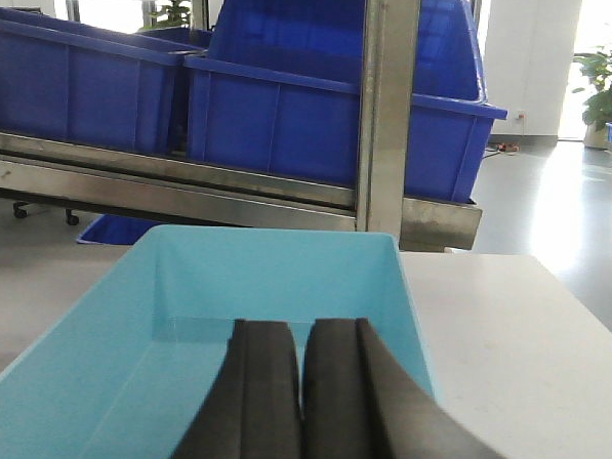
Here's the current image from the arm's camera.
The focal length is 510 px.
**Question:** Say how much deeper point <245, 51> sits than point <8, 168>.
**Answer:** 15.3 cm

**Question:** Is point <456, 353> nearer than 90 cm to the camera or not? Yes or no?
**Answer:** yes

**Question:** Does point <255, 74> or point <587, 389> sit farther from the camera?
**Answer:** point <255, 74>

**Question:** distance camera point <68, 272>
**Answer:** 61.9 cm

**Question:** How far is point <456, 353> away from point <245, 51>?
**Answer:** 61.8 cm

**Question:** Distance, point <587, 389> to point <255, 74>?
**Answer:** 54.3 cm

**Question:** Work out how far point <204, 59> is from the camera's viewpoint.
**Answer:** 70.0 cm

